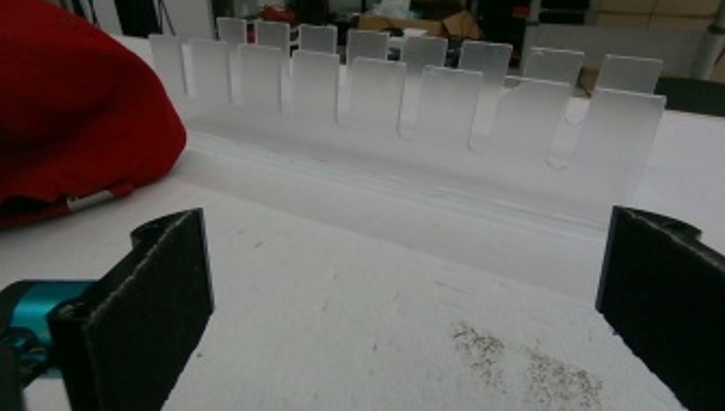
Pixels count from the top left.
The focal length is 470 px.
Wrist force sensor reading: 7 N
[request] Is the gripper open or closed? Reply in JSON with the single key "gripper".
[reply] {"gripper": "open"}
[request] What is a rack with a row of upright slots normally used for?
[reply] Holding items upright and separated
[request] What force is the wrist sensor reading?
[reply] 7 N
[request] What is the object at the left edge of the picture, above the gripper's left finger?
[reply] It is a red fabric item that looks like a cap.
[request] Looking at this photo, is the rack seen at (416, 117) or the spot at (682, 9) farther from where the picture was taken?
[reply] The spot at (682, 9).
